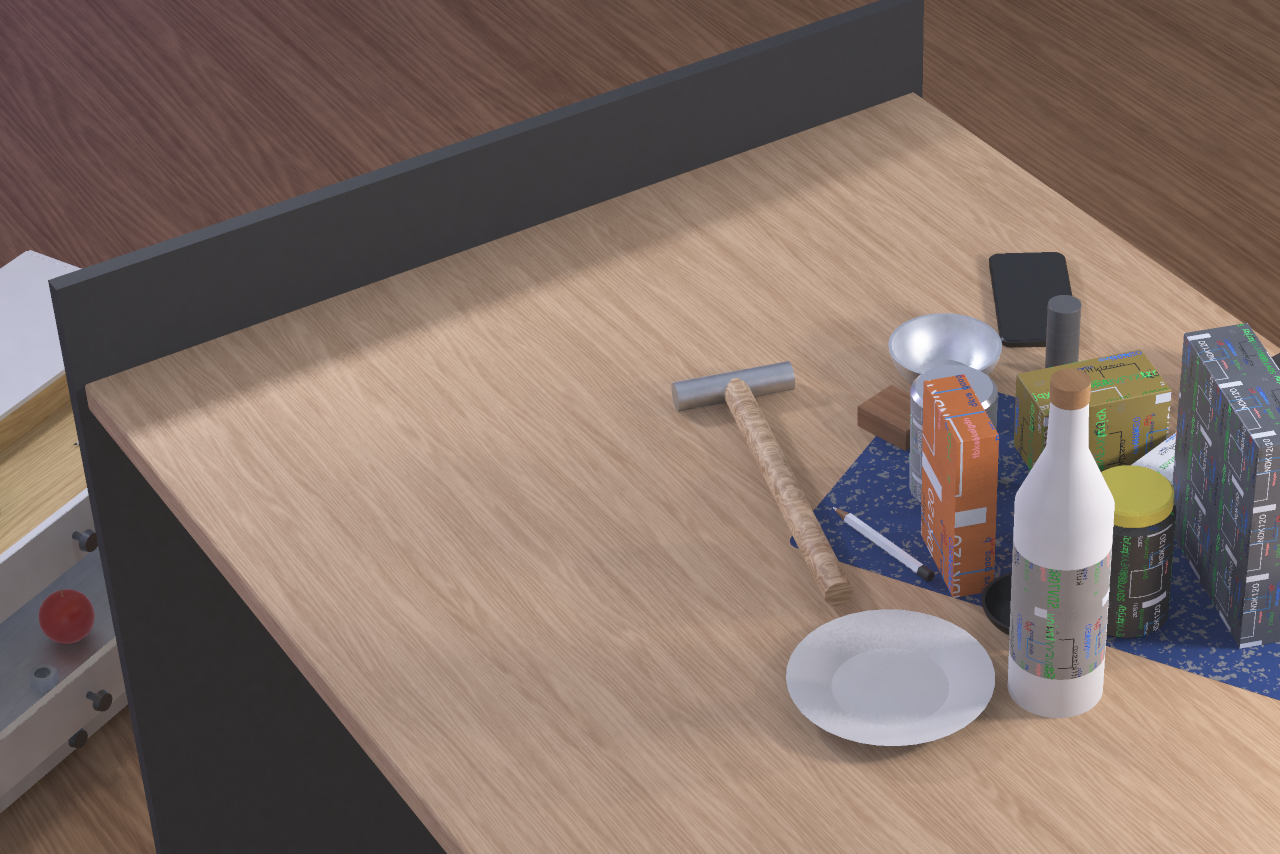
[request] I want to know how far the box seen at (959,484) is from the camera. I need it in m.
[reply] 2.43 m
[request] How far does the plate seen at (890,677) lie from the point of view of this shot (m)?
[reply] 2.42 m
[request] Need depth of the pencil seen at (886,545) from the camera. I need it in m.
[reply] 2.55 m
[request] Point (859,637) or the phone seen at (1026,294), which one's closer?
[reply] Point (859,637)
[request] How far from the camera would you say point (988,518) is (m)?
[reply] 2.46 m
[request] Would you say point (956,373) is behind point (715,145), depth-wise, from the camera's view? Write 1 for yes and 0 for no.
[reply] 0
